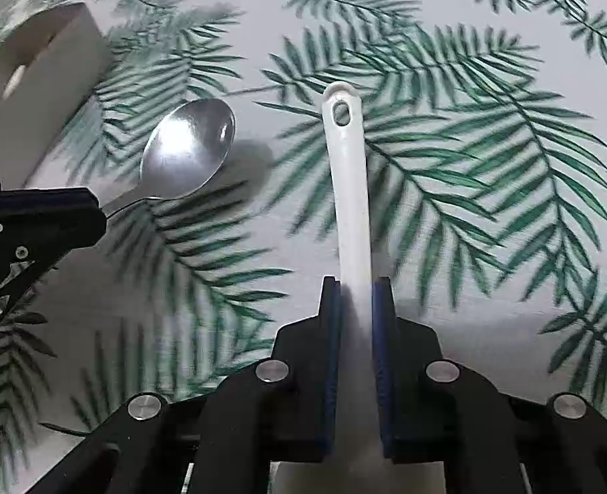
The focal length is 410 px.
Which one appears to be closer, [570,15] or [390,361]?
[390,361]

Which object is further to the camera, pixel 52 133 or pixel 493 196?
pixel 52 133

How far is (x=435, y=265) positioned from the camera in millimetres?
156

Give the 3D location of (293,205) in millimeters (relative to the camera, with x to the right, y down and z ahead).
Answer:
(-5, -18, 183)

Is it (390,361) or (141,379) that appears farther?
(141,379)

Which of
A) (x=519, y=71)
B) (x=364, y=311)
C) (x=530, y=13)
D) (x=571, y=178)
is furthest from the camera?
(x=530, y=13)

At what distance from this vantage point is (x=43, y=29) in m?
0.285

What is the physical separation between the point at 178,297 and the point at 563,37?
26.7cm

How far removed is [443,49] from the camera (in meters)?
0.210

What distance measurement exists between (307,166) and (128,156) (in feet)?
0.368

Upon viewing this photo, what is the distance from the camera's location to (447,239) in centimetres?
16.0

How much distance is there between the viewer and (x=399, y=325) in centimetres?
10.0

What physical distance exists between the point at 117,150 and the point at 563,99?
26.0cm

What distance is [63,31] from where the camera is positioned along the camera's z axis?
22.6cm

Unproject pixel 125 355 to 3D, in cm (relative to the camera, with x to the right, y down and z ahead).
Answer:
(-8.0, 5.0, 16.8)

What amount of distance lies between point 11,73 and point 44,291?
0.244m

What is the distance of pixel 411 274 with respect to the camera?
157 millimetres

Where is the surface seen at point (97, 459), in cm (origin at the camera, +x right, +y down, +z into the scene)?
(-3.8, 3.9, 6.1)

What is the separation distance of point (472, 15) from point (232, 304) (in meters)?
0.229

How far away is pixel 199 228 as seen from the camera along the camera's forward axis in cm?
18.9

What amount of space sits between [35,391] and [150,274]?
0.092m

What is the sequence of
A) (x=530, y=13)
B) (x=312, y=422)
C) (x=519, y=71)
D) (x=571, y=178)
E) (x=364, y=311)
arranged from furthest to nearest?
1. (x=530, y=13)
2. (x=519, y=71)
3. (x=571, y=178)
4. (x=364, y=311)
5. (x=312, y=422)

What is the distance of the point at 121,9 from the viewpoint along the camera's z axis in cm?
33.9
